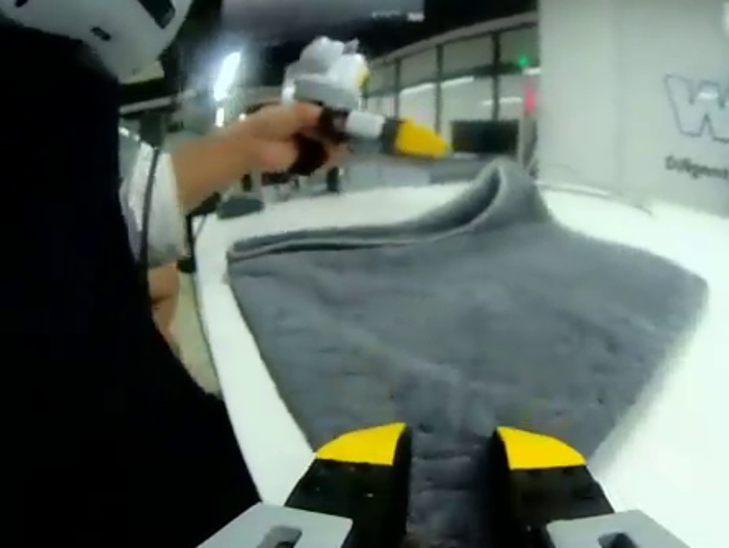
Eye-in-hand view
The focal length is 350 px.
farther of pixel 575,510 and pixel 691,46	pixel 691,46
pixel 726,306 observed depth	18.6 cm
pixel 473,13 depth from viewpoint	341.8 cm
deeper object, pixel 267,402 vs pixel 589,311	pixel 589,311
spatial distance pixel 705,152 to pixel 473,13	329.3 cm
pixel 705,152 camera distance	161.9 cm
